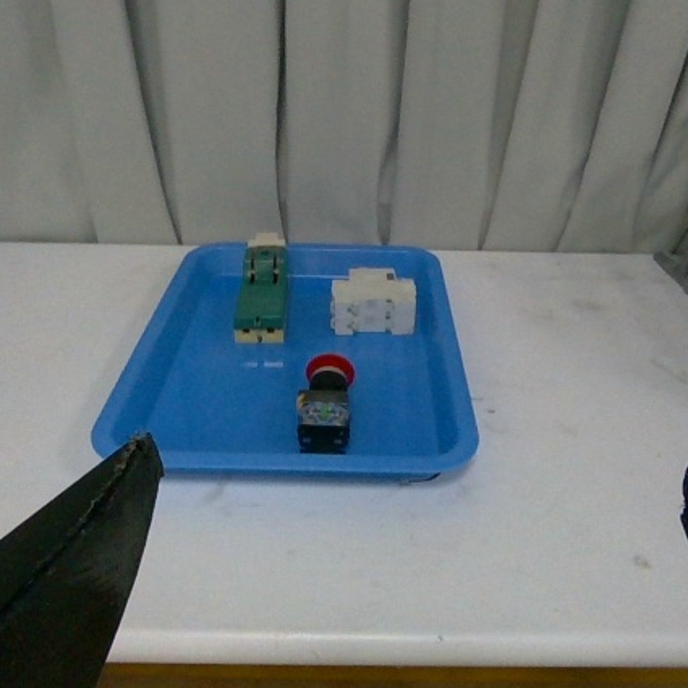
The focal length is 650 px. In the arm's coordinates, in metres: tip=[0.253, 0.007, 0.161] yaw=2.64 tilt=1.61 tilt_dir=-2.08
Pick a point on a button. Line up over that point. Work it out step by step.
Button: pixel (324, 405)
Spot straight below the gripper: below the picture
Offset right in the picture: about -0.022 m
Offset up in the picture: about 0.292 m
Picture right, in the arm's axes = (cos(yaw), sin(yaw)) = (cos(2.64), sin(2.64)) = (-0.877, 0.481)
Picture up, in the arm's axes = (-sin(yaw), cos(yaw)) = (-0.481, -0.877)
Move = offset right * picture right + offset up * picture up = -0.022 * (-0.877, 0.481) + 0.292 * (-0.481, -0.877) = (-0.121, -0.267) m
Goal = tip + move = (0.253, 0.007) + (-0.121, -0.267) = (0.132, -0.260) m
Length of the move = sqrt((-0.121)^2 + (-0.267)^2) = 0.293 m
Already lined up (within 0.02 m)? 0.293 >= 0.02, so no
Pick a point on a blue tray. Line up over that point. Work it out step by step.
Blue tray: pixel (193, 405)
Spot straight below the gripper: below the picture
Offset right in the picture: about -0.127 m
Offset up in the picture: about 0.335 m
Picture right, in the arm's axes = (cos(yaw), sin(yaw)) = (cos(2.64), sin(2.64)) = (-0.877, 0.481)
Picture up, in the arm's axes = (-sin(yaw), cos(yaw)) = (-0.481, -0.877)
Move = offset right * picture right + offset up * picture up = -0.127 * (-0.877, 0.481) + 0.335 * (-0.481, -0.877) = (-0.050, -0.355) m
Goal = tip + move = (0.253, 0.007) + (-0.050, -0.355) = (0.203, -0.348) m
Length of the move = sqrt((-0.050)^2 + (-0.355)^2) = 0.359 m
Already lined up (within 0.02 m)? 0.359 >= 0.02, so no
